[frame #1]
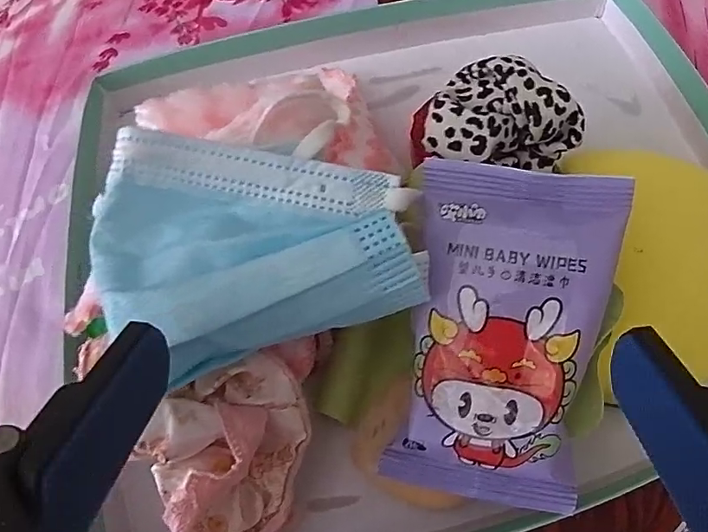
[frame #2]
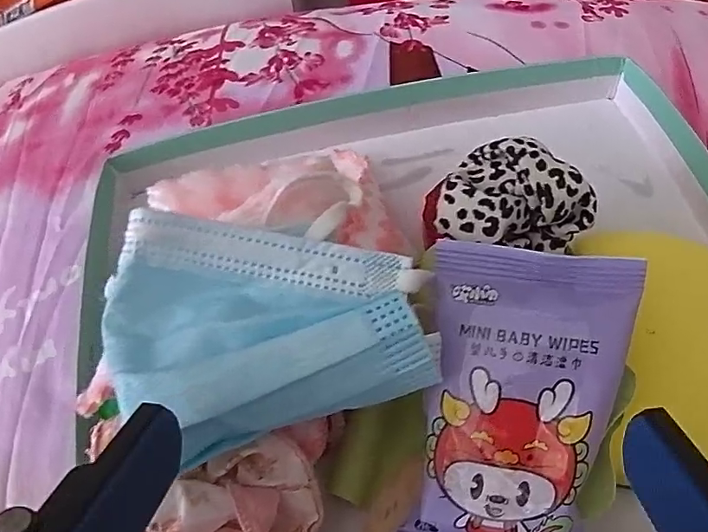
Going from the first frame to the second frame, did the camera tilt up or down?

Up

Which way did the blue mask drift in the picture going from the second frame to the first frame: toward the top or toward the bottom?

Toward the top

